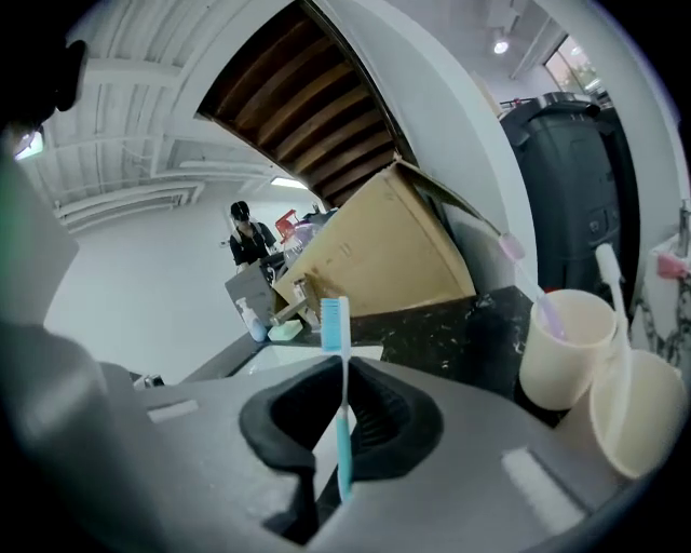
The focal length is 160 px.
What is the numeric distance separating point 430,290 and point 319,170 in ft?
6.744

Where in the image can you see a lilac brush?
(540, 304)

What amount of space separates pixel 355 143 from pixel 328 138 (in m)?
0.305

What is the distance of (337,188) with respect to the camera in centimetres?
200.3

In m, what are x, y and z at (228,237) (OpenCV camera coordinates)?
(-1.782, -0.587, 2.092)

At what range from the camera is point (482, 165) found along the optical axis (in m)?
0.384

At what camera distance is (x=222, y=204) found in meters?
2.057

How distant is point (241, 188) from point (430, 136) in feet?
9.210

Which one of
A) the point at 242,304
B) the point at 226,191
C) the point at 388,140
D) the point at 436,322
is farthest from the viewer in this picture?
the point at 226,191

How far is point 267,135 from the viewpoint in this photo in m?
1.209

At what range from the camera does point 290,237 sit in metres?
0.651

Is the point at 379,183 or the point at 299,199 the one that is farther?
the point at 299,199

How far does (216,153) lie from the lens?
1.384m

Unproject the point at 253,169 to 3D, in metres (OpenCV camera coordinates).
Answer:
(-1.386, -1.578, 1.949)

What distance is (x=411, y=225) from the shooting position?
0.904ft

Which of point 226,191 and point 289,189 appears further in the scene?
point 289,189

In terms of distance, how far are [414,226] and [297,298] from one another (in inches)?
13.36

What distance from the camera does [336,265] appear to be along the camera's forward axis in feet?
1.279
